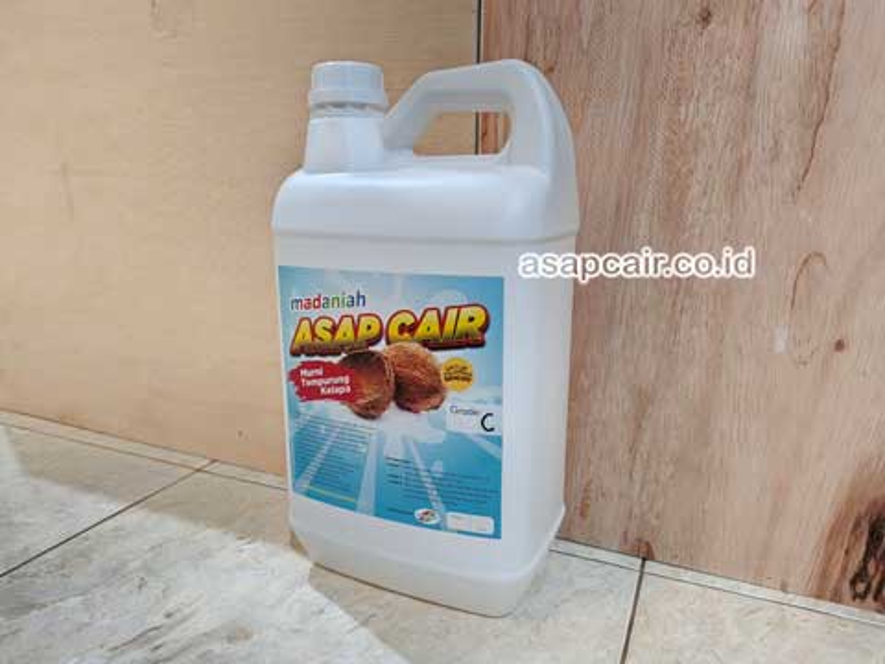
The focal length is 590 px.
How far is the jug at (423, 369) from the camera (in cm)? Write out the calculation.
Opposite edges: (436, 69), (436, 603)
Real size ≈ 34.5 cm
Size in the image = 603 − 69 = 534 px
Distance from the camera = focal length × real size / size in the image = 590 × 34.5 / 534 = 38.1 cm
